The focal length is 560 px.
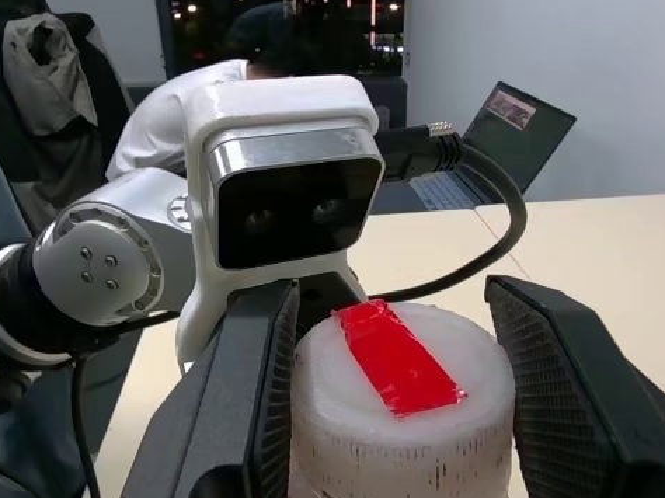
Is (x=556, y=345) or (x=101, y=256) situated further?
(x=101, y=256)

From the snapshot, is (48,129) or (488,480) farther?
(48,129)

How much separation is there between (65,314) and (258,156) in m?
0.164

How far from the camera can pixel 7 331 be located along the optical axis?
0.812 ft

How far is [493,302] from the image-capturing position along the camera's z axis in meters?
0.093

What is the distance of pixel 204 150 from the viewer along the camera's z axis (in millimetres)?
119

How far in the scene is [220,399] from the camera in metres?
0.065

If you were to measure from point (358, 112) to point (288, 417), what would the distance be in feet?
0.236

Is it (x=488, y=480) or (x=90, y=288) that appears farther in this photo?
(x=90, y=288)

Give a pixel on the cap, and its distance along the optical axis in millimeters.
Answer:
(397,401), 81 millimeters

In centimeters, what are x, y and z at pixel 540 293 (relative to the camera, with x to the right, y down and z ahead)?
(3.1, 0.7, 8.2)

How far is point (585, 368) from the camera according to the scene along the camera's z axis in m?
0.067

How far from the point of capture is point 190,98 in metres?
0.127

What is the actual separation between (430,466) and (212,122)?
0.079 metres

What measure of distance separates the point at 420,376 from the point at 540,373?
0.061 feet

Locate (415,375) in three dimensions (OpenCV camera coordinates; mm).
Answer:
(13, 19, 85)

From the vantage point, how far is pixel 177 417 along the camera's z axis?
0.065 m

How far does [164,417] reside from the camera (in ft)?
0.217
